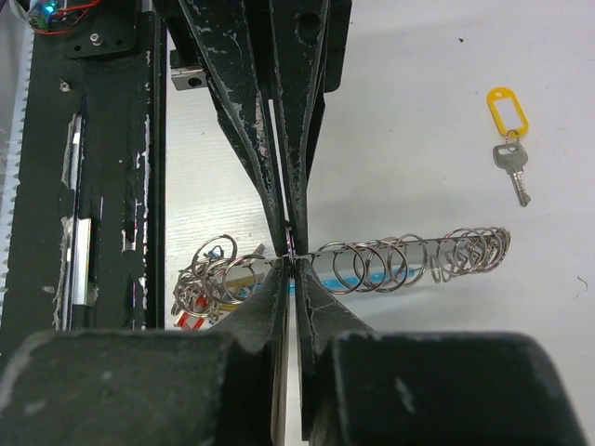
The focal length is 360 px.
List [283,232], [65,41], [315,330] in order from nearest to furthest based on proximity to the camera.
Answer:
[315,330] < [283,232] < [65,41]

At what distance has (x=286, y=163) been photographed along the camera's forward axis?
4.94 inches

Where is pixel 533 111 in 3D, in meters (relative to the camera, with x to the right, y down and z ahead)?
(0.193, -0.093, 0.294)

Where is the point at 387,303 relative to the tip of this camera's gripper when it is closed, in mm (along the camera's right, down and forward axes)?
(67, 40, 112)

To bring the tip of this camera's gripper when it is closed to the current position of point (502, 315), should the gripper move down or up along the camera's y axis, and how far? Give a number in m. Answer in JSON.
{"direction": "down", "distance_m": 0.048}

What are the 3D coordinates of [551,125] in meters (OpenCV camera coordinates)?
(0.205, -0.079, 0.289)

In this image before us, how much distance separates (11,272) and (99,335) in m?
0.324

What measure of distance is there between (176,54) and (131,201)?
0.555 feet

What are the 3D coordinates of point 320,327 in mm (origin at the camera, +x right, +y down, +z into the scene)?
(5, 23, 79)

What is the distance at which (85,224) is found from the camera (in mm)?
292

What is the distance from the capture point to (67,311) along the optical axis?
27.2 cm

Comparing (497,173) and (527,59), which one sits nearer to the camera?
(497,173)

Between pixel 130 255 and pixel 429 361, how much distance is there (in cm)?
28.9

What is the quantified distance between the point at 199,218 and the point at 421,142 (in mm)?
189

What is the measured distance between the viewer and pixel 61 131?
31.5cm

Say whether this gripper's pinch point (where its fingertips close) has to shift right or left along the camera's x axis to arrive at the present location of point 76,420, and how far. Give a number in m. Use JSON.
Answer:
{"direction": "left", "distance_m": 0.016}

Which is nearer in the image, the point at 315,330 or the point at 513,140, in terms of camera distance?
the point at 315,330

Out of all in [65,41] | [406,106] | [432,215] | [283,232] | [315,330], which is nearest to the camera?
[315,330]

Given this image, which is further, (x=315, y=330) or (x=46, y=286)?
(x=46, y=286)

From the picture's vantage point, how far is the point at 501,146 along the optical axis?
28.6 centimetres

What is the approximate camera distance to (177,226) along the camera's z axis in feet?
0.949

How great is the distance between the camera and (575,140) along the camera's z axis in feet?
0.933

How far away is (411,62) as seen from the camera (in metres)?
0.314

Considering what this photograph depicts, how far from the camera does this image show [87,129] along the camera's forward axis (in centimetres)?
31.6

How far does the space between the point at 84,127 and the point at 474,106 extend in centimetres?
33.5

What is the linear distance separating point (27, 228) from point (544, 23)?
472 millimetres

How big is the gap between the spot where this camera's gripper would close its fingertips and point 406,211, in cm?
15.8
